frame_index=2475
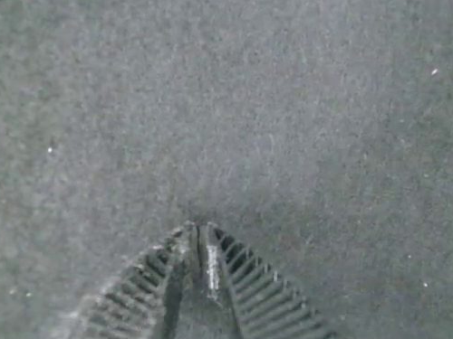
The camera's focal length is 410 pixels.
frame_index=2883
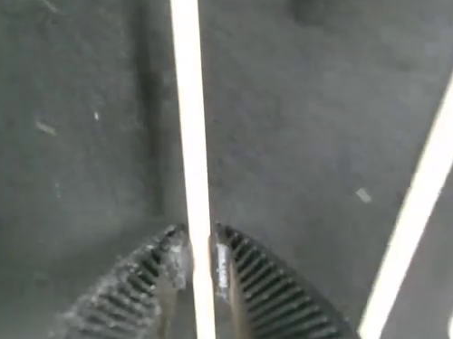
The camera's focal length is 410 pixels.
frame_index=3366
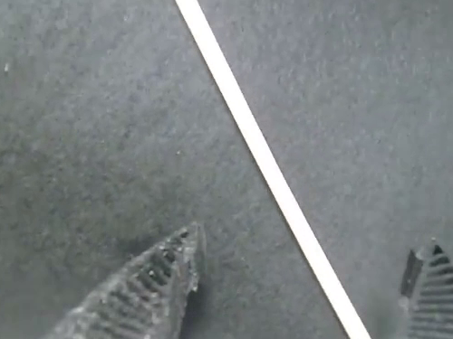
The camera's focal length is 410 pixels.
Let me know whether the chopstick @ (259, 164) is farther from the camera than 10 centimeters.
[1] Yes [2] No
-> [1]
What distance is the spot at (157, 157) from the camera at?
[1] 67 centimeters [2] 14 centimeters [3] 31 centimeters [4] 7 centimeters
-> [2]
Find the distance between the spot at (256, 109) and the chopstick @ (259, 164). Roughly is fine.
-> 2 centimeters
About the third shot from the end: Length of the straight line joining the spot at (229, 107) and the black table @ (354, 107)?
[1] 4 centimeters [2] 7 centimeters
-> [1]
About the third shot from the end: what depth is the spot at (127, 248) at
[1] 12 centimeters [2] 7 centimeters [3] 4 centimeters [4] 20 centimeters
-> [1]
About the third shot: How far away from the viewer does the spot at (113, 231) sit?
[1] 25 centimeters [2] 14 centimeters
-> [2]
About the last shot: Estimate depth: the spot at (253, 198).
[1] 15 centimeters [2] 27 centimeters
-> [1]
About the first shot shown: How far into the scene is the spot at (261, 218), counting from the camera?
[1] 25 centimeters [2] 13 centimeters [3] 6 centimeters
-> [2]
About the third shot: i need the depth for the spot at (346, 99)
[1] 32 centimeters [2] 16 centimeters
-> [2]
